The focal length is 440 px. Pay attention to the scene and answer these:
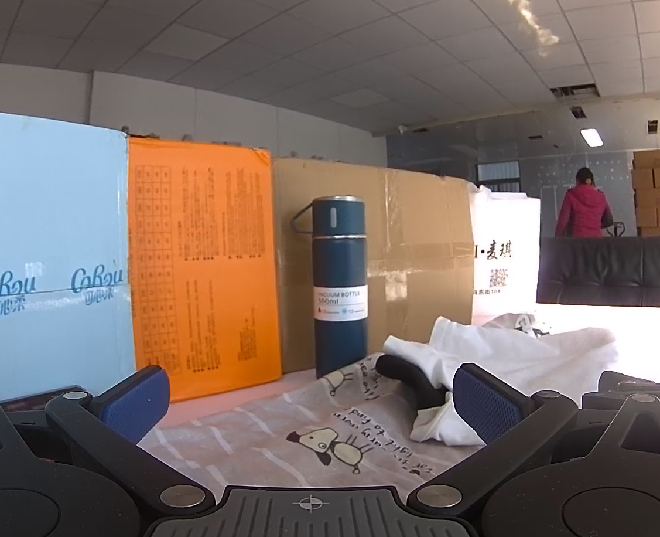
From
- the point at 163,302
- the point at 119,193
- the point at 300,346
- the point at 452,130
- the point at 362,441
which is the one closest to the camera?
the point at 362,441

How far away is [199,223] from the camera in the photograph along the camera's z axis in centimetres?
46.2

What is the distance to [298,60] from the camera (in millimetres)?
3808

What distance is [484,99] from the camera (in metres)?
4.783

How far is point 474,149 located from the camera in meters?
5.888

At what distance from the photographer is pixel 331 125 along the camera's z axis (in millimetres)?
5746

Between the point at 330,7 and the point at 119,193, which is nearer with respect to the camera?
the point at 119,193

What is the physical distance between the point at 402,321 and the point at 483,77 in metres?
4.304

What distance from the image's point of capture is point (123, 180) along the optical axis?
1.167 feet

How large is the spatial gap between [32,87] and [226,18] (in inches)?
75.46

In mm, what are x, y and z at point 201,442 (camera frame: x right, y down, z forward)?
(-103, 141, 323)

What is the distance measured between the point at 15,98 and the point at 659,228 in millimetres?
5795

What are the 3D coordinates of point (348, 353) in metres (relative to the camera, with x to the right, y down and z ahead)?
(0.022, 0.101, 0.512)

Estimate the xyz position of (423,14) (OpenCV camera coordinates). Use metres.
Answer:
(0.737, -1.950, 2.927)

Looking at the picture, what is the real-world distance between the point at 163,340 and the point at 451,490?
1.383ft

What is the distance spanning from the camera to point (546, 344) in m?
0.451

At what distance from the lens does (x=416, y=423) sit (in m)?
0.332

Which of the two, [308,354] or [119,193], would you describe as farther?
[308,354]

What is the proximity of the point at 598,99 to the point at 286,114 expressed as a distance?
3.915 metres

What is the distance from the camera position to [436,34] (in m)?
3.247

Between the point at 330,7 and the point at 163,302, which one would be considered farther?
the point at 330,7

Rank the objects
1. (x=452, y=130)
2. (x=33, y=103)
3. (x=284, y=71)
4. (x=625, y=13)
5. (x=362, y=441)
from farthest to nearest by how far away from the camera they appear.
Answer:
(x=452, y=130), (x=284, y=71), (x=33, y=103), (x=625, y=13), (x=362, y=441)

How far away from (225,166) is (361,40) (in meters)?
3.471
